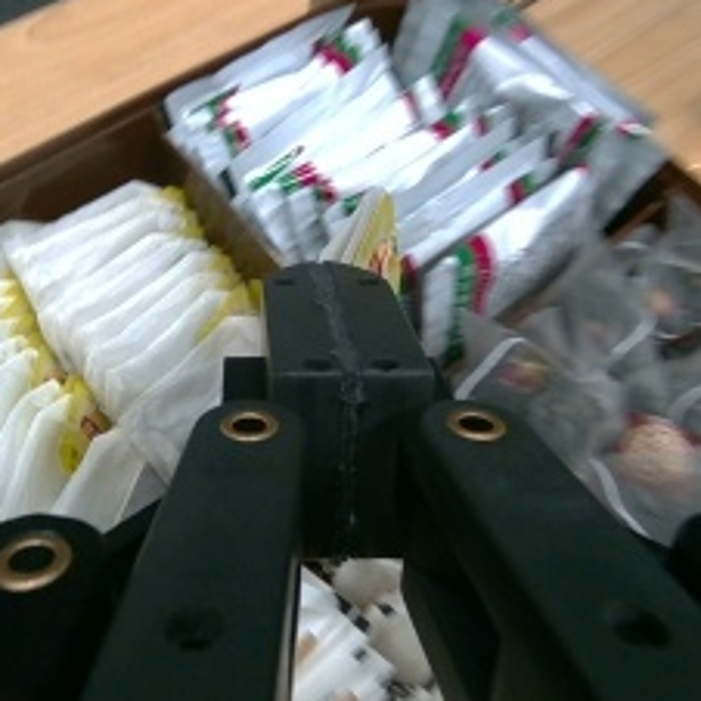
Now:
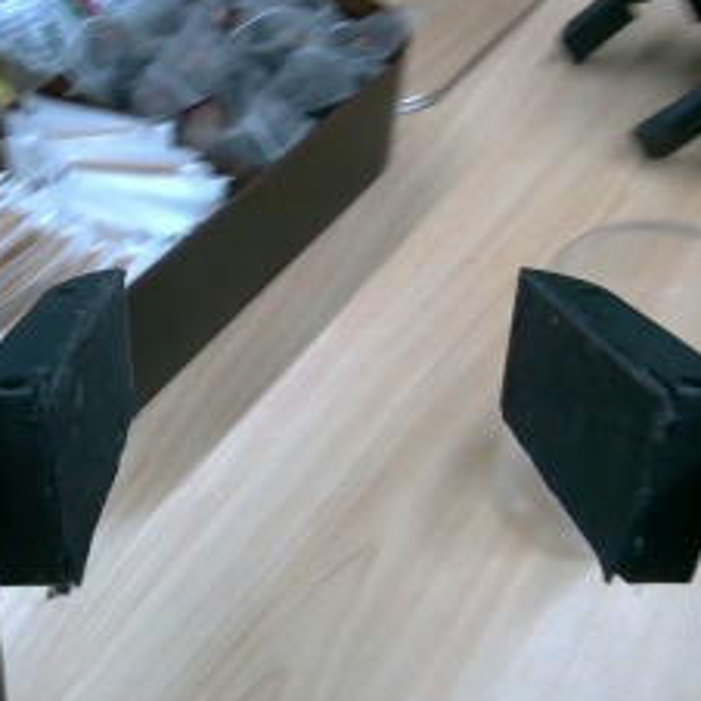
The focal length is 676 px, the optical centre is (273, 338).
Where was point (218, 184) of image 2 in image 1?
out of view
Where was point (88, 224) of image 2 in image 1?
out of view
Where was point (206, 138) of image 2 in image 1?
hidden
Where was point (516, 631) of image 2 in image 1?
out of view
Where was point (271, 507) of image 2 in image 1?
out of view
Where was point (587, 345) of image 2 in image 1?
on the gripper
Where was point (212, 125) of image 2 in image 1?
hidden
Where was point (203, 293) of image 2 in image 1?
out of view
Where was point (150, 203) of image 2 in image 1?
out of view
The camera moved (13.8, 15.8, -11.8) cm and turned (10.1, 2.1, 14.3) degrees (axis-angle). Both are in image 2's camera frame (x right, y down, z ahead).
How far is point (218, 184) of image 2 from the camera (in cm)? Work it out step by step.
Match in image 1: out of view, so can't triangulate
Depth by eye ≈ 25.8 cm
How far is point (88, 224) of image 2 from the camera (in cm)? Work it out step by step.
Match in image 1: out of view, so can't triangulate
Depth by eye ≈ 24.9 cm
